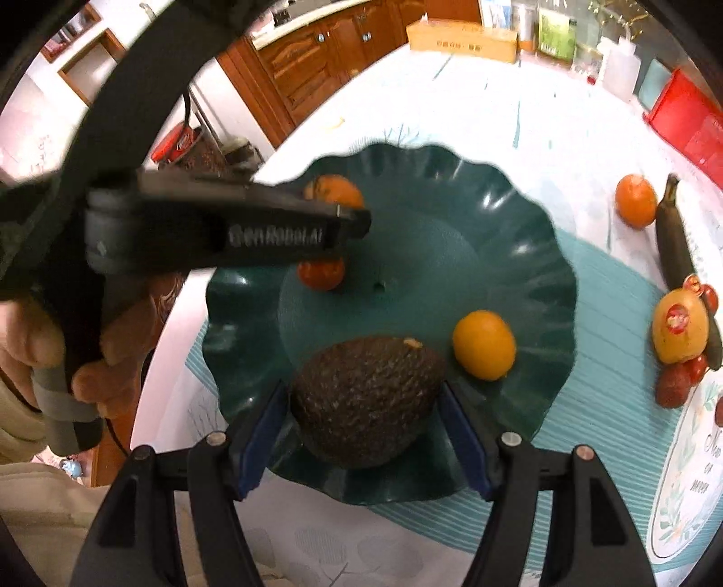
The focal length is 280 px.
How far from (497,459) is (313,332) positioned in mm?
132

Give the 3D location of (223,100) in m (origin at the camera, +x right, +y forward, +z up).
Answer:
(-0.600, 0.819, 0.907)

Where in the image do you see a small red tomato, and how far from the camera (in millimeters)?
[321,273], 160 millimeters

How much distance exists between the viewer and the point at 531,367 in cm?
12.7

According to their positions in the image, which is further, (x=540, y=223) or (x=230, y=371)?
(x=230, y=371)

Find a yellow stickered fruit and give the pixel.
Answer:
(679, 325)

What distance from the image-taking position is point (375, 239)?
0.604 ft

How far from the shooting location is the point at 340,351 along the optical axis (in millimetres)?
108

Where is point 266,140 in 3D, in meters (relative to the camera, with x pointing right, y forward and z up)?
(-0.431, 1.008, 0.762)

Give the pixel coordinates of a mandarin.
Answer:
[636, 199]

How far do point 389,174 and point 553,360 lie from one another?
0.17m

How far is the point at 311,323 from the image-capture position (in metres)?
0.18

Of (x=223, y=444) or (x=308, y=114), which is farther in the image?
(x=308, y=114)

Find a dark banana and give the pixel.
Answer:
[675,244]

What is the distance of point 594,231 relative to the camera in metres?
0.15

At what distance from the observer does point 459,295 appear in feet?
0.52

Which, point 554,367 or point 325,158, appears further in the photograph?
point 325,158

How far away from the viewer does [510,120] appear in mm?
207

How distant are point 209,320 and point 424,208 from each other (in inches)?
6.79

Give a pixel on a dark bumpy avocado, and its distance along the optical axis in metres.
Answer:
(366,399), 0.098 metres

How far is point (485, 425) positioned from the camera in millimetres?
81

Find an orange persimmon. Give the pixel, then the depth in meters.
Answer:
(336, 192), 0.153 meters

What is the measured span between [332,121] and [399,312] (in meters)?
0.24
